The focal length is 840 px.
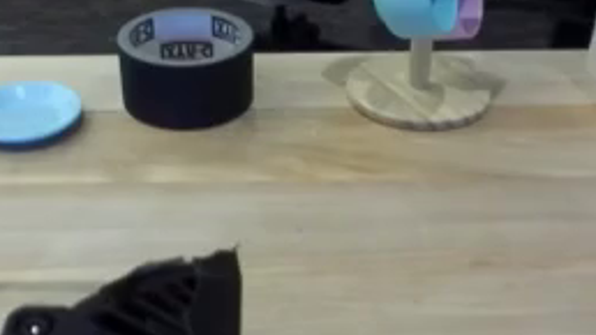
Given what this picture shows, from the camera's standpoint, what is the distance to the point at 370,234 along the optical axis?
1.568ft

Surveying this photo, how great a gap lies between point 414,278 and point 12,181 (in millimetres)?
252

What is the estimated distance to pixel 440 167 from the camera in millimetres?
537

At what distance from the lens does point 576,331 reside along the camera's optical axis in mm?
419

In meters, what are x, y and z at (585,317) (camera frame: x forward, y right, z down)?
(0.427, 0.143, 0.075)

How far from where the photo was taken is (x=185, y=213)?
489 mm

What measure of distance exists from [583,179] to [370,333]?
0.198 meters

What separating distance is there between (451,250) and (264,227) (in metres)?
0.105

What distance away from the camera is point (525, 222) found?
1.610 ft

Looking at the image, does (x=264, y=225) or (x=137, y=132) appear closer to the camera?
(x=264, y=225)

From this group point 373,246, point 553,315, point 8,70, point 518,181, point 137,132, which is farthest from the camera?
point 8,70

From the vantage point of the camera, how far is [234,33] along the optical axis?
589 millimetres

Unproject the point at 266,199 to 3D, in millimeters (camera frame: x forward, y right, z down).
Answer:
(503, -19, 20)

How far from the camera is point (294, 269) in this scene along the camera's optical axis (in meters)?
0.450

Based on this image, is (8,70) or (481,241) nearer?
(481,241)

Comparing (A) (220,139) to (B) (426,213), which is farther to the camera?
(A) (220,139)

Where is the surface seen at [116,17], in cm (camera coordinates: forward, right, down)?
(273.9, -59.4, -48.9)

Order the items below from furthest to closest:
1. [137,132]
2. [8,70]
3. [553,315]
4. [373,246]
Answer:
[8,70] → [137,132] → [373,246] → [553,315]

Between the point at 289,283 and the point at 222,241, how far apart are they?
50 mm

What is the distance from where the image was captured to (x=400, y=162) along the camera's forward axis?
1.775 feet

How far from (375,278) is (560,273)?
98 millimetres

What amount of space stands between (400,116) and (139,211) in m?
0.191

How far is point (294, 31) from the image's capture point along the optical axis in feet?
7.435
